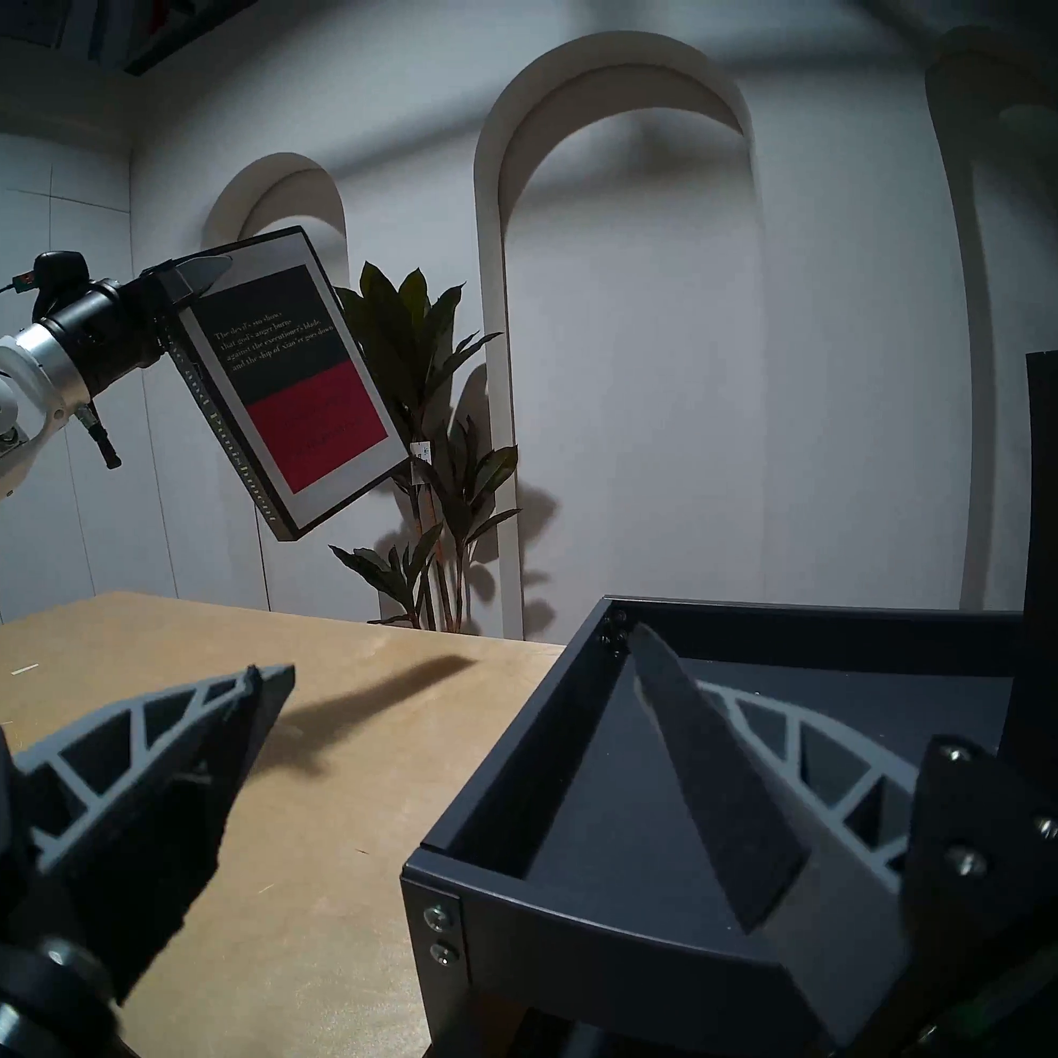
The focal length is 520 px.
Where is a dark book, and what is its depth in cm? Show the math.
Position in the image: (264, 350)
Endpoints: (215, 248), (342, 506)
Size in the image = √((342 - 215)² + (506 - 248)²) = 288 px
Actual size ≈ 26.5 cm
Depth = focal length × actual size / size in the image = 520 × 26.5 / 288 = 47.8 cm
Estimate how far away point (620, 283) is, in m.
1.54
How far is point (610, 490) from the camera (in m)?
1.68
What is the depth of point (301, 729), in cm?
54.0
